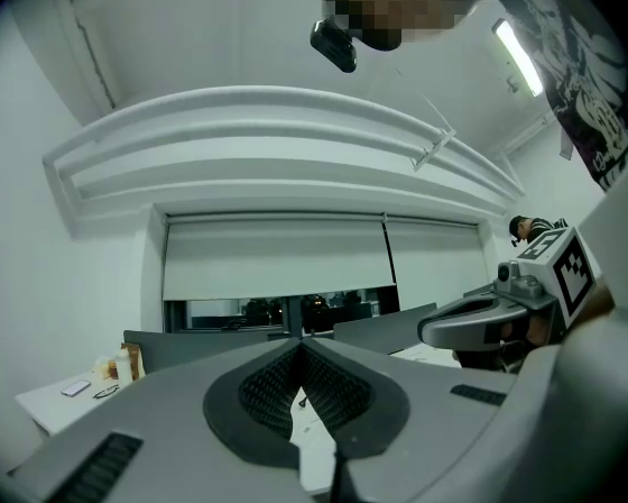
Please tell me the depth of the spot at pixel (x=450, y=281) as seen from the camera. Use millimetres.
about 1491 mm
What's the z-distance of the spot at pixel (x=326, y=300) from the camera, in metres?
about 1.375 m
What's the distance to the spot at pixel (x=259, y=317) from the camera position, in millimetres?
about 1171 mm
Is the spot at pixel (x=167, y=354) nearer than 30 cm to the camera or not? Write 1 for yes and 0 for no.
0
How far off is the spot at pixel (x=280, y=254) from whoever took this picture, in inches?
about 45.2 in
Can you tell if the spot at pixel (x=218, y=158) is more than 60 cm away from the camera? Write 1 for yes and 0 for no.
1
